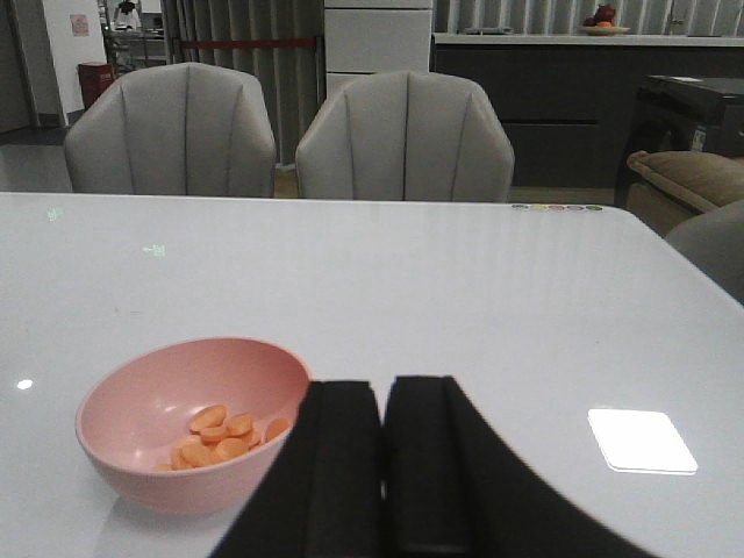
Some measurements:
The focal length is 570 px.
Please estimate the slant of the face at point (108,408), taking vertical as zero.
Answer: 23°.
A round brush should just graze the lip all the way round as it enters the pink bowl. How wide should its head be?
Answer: 12.9 centimetres.
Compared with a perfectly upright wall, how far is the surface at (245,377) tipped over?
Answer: 23°.
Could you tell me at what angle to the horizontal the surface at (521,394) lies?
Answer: 0°.
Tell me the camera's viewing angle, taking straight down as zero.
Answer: 65°.
